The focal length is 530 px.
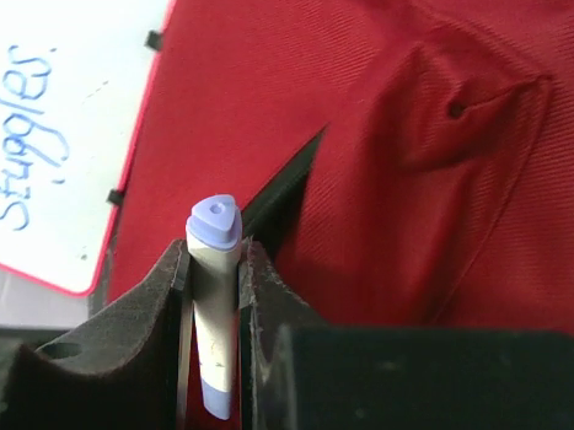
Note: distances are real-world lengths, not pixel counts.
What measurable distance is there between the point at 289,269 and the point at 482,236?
0.056 m

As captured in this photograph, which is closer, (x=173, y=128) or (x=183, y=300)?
(x=183, y=300)

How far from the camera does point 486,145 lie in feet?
0.476

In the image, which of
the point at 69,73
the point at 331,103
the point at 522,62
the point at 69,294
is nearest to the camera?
the point at 522,62

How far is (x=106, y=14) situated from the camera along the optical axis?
16.38 inches

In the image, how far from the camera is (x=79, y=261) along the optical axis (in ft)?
1.719

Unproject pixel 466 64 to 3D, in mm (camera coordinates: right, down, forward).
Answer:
(44, -38, 135)

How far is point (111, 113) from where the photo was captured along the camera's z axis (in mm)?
453

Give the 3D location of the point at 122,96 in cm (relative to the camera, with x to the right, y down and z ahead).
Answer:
(-14.2, -10.2, 44.6)

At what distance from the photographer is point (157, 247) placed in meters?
0.205

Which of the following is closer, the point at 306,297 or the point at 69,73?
the point at 306,297

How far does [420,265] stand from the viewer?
15.5 cm

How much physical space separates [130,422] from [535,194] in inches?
4.79

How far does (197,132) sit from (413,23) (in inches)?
3.83

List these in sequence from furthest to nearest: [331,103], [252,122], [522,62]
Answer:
1. [252,122]
2. [331,103]
3. [522,62]

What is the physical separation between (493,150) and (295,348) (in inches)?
4.97

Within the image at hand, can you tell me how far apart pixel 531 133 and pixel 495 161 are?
0.011 m

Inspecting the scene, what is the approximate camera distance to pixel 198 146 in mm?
205

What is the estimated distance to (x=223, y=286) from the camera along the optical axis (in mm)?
135

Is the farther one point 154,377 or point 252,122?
point 252,122

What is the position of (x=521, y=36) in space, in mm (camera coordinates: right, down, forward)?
(59, -46, 138)

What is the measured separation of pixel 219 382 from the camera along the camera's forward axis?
0.171 metres

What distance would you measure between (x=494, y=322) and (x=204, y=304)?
81 millimetres
